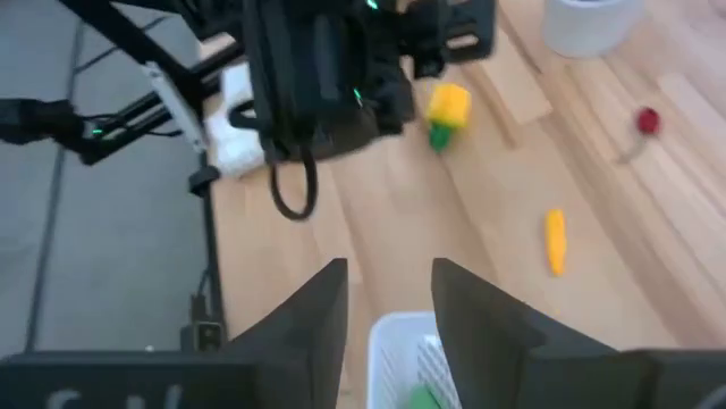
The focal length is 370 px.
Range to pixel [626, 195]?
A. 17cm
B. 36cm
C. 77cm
B.
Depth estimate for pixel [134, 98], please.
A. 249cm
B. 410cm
A.
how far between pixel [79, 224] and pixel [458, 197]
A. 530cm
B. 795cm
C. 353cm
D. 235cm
D.
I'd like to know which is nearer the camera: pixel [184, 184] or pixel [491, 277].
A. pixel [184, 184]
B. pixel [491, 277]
B.
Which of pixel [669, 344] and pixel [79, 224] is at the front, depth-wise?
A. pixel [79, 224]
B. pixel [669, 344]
B.
